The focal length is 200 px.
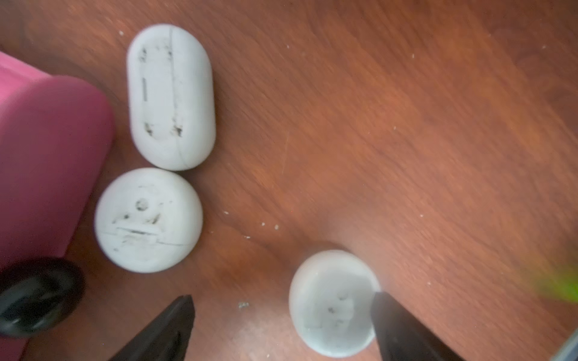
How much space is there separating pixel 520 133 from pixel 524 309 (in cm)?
10.4

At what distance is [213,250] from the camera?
0.396 ft

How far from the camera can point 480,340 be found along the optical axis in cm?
12.6

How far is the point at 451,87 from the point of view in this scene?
0.413 feet

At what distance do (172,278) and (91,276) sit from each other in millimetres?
47

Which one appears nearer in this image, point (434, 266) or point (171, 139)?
point (171, 139)

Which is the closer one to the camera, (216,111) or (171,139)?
(171,139)

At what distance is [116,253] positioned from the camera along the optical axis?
0.101 meters

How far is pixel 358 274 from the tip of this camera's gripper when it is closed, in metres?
0.041

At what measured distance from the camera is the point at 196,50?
0.331 feet

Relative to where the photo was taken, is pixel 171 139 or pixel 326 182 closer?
pixel 171 139

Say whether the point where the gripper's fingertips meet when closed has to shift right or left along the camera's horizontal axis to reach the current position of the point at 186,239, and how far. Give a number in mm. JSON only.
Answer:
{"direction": "left", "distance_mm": 51}

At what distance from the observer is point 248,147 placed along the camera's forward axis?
12.2 centimetres

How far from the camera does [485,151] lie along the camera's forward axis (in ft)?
0.415

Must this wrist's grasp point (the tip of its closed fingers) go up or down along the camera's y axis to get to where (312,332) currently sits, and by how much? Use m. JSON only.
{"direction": "down", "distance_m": 0.018}

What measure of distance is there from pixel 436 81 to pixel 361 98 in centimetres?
4.8

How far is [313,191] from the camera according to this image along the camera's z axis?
123 mm

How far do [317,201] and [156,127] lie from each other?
0.093 meters

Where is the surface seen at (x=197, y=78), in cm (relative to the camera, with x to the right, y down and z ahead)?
(-4.4, -5.1, 10.2)

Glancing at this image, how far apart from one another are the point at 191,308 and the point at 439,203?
14.8 centimetres

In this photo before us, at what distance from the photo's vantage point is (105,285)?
11.9cm

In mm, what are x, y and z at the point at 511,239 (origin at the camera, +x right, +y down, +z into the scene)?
(143, 32, 127)

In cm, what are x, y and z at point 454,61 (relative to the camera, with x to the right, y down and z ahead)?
(10.6, -7.2, 12.6)

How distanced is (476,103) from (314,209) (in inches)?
4.67

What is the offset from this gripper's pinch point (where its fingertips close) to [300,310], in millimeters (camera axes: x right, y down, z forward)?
(8, 9, 8)
